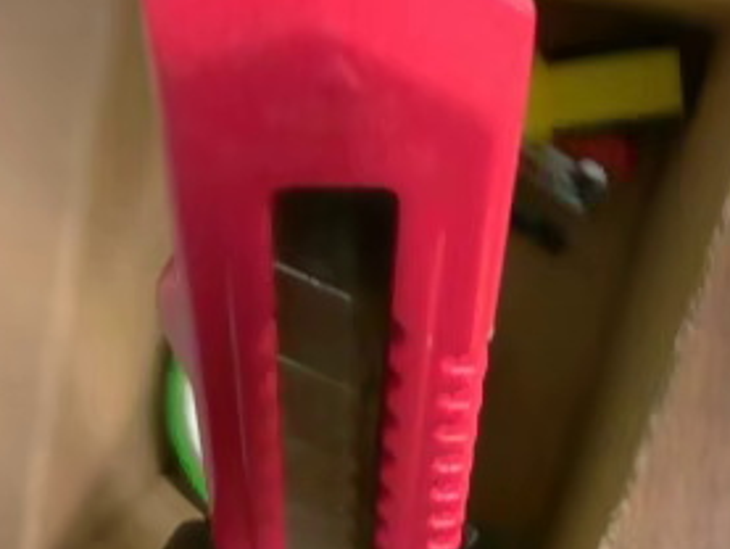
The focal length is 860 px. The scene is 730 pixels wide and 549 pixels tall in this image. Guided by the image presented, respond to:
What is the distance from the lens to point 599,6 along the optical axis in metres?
0.25

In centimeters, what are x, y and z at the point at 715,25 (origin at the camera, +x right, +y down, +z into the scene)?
(10.1, -7.2, 24.7)

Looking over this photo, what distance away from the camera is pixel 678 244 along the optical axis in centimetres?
26.0

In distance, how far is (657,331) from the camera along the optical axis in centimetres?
26.6

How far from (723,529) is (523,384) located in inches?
3.14

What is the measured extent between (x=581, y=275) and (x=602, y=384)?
3.6 cm

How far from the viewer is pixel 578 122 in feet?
0.81

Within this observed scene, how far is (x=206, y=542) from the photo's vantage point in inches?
3.34

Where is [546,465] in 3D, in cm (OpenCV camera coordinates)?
(6.0, 6.3, 28.7)

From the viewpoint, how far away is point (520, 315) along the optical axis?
277 mm

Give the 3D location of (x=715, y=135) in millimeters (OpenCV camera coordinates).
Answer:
(102, -41, 252)

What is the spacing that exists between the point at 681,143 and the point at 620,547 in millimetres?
135

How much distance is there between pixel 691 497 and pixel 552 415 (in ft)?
0.17

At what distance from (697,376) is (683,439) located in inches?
0.85

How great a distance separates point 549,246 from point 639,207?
0.096 ft

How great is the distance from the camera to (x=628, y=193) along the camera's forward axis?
261 mm

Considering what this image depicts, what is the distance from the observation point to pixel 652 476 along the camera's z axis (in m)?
0.28

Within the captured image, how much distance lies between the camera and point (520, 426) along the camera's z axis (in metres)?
0.28
